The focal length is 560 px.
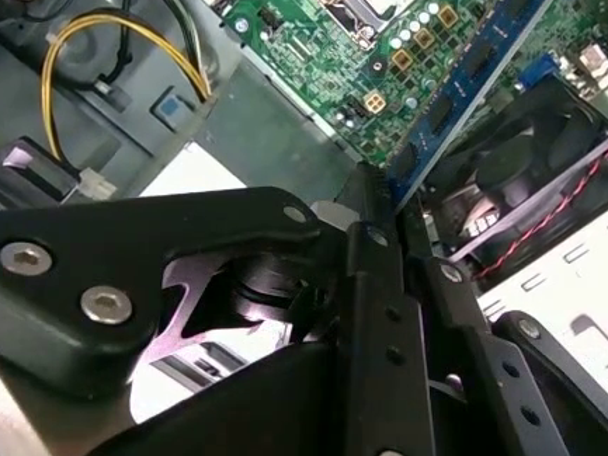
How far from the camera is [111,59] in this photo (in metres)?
0.370

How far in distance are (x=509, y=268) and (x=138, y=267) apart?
7.88 inches

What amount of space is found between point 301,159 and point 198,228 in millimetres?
229

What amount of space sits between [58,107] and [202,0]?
114 millimetres

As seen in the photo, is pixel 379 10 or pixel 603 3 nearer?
pixel 603 3

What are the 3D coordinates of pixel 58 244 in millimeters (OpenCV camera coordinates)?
(-35, 2, 81)

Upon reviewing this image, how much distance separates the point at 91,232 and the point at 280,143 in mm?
230

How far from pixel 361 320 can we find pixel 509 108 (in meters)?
0.255

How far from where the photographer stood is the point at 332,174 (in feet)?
1.145

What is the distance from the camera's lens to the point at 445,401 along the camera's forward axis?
0.087 meters

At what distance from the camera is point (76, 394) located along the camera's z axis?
7.4 centimetres

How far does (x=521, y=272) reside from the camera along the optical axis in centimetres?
24.0

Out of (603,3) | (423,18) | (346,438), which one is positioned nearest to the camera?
(346,438)

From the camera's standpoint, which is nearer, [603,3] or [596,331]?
[603,3]

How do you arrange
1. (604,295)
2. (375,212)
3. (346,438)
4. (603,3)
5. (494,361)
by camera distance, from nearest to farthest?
(346,438), (494,361), (375,212), (603,3), (604,295)

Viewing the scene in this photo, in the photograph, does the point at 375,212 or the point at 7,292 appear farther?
the point at 375,212

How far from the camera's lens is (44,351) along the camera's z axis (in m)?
0.071

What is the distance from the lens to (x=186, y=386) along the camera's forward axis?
28.4 centimetres

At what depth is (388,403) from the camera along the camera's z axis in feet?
0.239

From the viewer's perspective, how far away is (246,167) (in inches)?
10.02

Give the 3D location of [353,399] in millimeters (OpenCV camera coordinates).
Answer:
(6, 22, 72)

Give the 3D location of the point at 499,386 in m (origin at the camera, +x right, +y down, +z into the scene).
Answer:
(0.030, 0.024, 0.083)

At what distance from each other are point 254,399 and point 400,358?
0.023m
